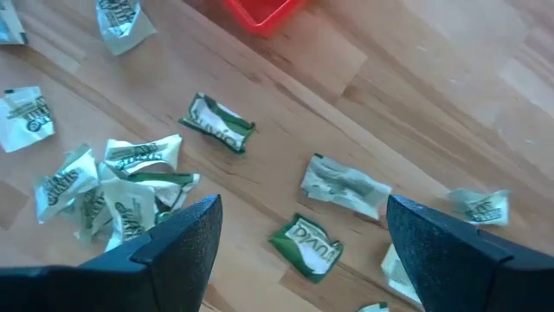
Would a block dropped immediately to the image-left of the small white sachet at (130, 157) crowd the space between the small white sachet at (130, 157) and the pale sachet at (338, 185)?
no
A pointer held at the pale sachet at (338, 185) should indicate the small white sachet at (130, 157). Which way in the image does it aim horizontally, left or right?
left
In a y-up frame laid over the photo, is the y component of the offset vector from the small white sachet at (130, 157) toward the green sachet at (300, 241) negative or positive?
negative
When a scanner sweeps this picture from top to bottom, does it reach the green sachet at (300, 241) later than the small white sachet at (130, 157)?
yes
